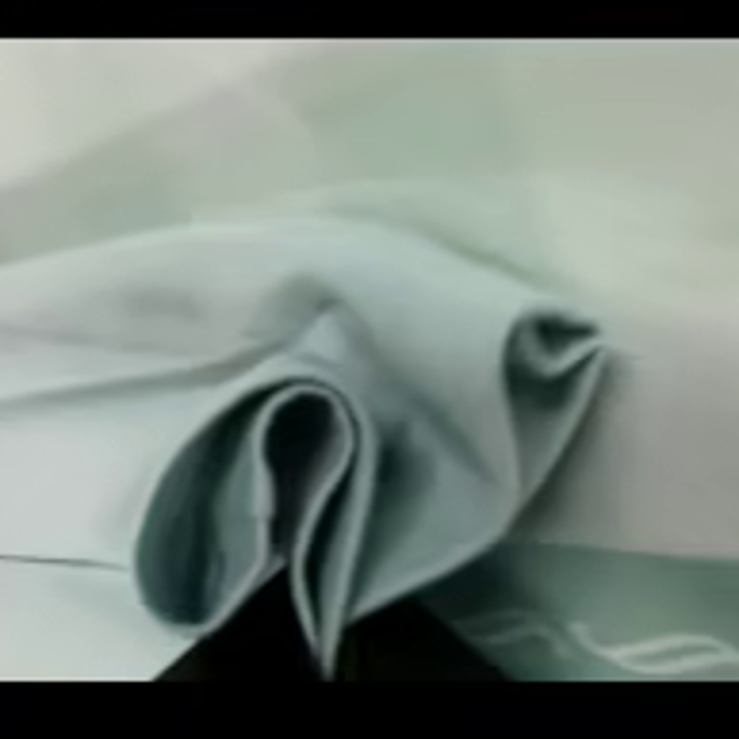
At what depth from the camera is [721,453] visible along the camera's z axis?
5.82 inches

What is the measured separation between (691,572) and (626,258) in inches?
2.29

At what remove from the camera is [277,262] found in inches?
7.04

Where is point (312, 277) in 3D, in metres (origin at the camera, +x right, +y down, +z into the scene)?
(-0.011, -0.018, 0.175)

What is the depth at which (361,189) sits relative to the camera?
171mm

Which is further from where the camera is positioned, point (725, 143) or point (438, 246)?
point (438, 246)

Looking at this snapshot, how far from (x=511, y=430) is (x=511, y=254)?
0.033 metres

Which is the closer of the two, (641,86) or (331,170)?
(641,86)

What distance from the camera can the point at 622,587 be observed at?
168 mm

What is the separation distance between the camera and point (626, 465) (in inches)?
6.23

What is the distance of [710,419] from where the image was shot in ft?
0.481

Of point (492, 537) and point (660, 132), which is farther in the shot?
point (492, 537)

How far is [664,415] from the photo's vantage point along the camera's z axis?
5.94 inches

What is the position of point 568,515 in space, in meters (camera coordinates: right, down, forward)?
(0.038, 0.028, 0.168)

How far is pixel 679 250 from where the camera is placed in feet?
0.451

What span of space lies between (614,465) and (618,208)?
4.6cm

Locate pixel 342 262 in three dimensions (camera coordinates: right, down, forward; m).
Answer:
(-0.005, -0.021, 0.172)

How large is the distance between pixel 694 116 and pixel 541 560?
0.091 m

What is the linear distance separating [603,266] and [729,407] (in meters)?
0.030

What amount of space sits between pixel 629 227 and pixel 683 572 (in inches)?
2.49

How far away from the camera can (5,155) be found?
8.57 inches
